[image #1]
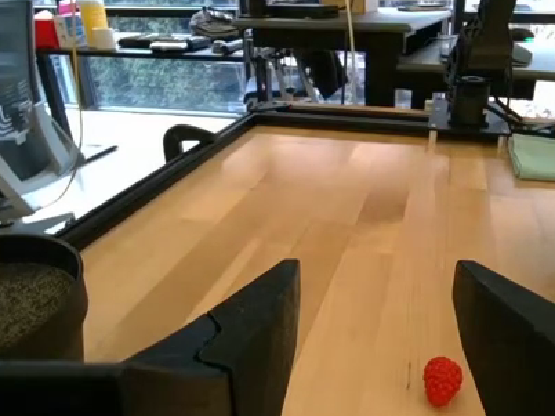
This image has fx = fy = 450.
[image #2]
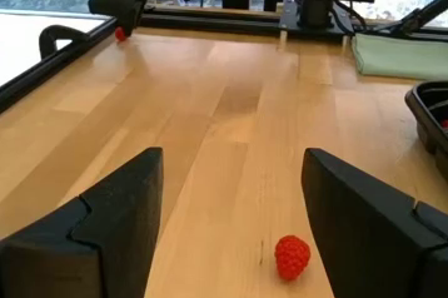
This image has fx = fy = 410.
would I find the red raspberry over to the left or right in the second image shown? right
